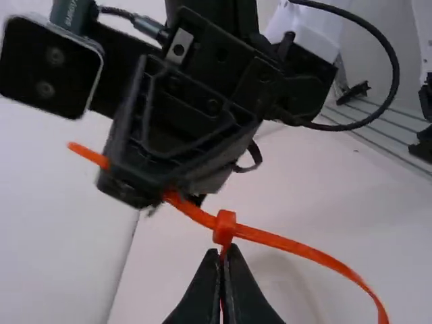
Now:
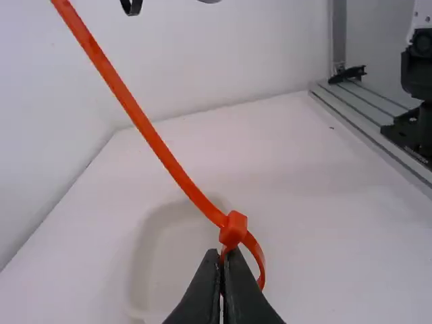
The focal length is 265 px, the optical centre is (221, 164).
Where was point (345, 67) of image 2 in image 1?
[349, 86]
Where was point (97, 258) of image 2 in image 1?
out of view
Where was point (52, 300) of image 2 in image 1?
out of view
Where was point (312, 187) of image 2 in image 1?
[361, 219]
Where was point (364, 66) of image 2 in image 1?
[366, 81]
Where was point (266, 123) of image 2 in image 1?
[290, 157]
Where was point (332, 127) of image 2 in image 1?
[356, 150]
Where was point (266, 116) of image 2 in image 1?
[287, 150]
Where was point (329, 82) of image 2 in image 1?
[337, 103]
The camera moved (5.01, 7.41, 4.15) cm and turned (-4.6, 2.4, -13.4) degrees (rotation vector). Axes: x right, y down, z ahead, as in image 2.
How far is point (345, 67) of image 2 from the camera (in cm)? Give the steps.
Match in image 1: (349, 86)
Lens distortion: small
With the camera's turn undone = (349, 86) rotated by (4.6, -2.4, 13.4) degrees = (355, 95)
Shift in y = 95 - 67 = 28 px
Pixels from centre = 95 - 164 = -69 px
Depth = (focal length · move down - pixels from centre · move ahead) / shift = (265 · 7.41 - (-69) · 4.15) / 28 = (1963.65 - (-286.35)) / 28 = 2250 / 28 = 80.4 cm
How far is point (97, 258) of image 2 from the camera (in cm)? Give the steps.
Match in image 1: out of view, so can't triangulate
Depth ≈ 40.1 cm
